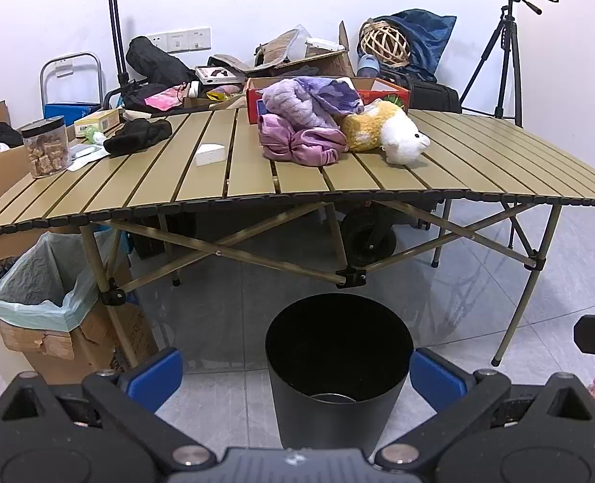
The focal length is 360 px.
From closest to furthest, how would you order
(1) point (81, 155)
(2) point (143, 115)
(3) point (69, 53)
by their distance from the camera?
(1) point (81, 155) → (2) point (143, 115) → (3) point (69, 53)

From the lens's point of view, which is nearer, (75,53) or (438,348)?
(438,348)

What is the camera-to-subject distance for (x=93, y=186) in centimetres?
44.0

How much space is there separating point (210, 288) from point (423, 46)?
1.122m

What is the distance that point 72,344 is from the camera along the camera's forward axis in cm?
48.9

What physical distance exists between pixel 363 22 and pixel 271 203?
1.250 m

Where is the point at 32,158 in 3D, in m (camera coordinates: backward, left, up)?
(-0.487, 0.463, 0.154)

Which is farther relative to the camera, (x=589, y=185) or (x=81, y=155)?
(x=81, y=155)

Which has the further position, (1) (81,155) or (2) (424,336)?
(2) (424,336)

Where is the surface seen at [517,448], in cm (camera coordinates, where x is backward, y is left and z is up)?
(-5.1, -4.3, -4.0)

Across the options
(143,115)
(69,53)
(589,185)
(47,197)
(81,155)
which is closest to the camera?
(47,197)

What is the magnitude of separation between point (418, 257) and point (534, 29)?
204.2 centimetres

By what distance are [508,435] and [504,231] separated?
1.525m

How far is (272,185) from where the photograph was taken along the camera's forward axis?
413 mm

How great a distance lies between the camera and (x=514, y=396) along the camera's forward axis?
0.077 meters

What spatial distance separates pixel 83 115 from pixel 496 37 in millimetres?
1623

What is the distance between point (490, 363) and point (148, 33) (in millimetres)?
1610

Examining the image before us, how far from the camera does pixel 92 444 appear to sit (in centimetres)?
5.3

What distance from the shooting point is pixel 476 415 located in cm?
6.7

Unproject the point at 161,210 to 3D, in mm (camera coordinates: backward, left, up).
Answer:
(-379, 152, 36)

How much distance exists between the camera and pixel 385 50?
1164mm

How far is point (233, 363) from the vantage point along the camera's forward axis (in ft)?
2.607

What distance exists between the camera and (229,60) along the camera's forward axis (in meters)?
0.982
